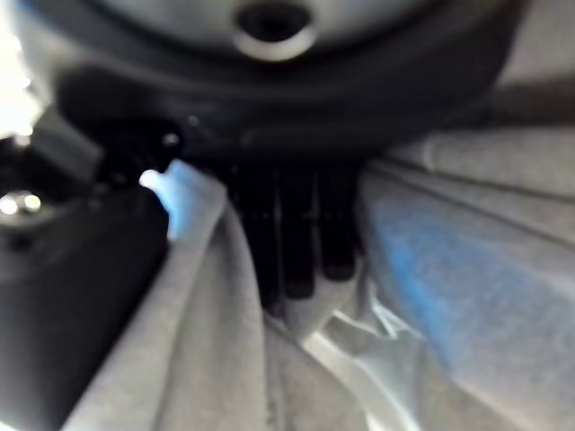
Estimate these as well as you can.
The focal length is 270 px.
Input: What depth would a depth sensor at the camera report for the spot at <305, 219>? In inches, please. No need to be exact. Write numbers in words.
Output: four inches
Input: What depth would a depth sensor at the camera report for the spot at <338, 136>? In inches, please. No need to be exact. Write numbers in words.
Output: three inches
Input: What depth would a depth sensor at the camera report for the spot at <455, 403>? In inches, please. No need to be exact. Write numbers in words.
Output: three inches
